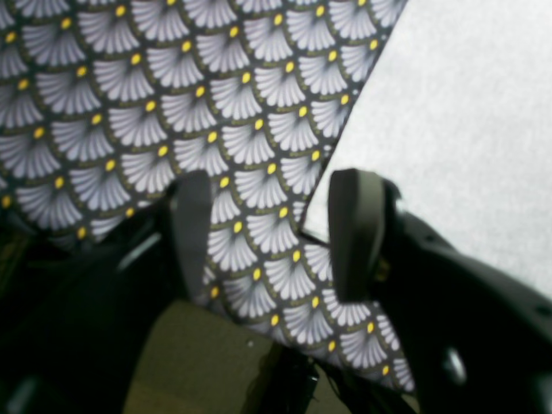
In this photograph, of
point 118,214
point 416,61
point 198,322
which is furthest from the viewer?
point 198,322

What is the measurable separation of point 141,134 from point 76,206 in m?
0.05

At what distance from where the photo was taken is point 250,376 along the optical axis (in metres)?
0.96

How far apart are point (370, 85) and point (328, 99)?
29mm

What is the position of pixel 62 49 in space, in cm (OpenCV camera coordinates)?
(-11.7, -8.7, 17.0)

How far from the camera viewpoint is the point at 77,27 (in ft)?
0.56

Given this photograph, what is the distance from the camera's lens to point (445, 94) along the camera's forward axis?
204 millimetres

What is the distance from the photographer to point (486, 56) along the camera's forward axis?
0.21 meters

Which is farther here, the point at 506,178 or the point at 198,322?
the point at 198,322

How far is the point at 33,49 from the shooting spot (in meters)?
0.17

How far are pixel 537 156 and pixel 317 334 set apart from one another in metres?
0.19

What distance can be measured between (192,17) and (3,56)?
4.10 inches

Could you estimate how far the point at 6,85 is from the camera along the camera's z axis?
0.541 ft

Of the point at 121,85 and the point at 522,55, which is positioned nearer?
the point at 121,85

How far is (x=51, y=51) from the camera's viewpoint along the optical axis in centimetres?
16.9

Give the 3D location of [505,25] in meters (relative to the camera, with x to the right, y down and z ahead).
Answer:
(0.155, -0.122, 0.211)

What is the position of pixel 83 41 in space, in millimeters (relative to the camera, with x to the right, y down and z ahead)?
(-107, -92, 171)

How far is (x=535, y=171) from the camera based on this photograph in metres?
0.21

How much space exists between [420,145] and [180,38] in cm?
16.0

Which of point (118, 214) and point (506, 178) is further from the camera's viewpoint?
point (506, 178)

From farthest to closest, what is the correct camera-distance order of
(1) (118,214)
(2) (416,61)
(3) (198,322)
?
1. (3) (198,322)
2. (2) (416,61)
3. (1) (118,214)

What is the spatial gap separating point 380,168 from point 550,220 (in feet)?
0.42

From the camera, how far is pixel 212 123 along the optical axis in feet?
0.59
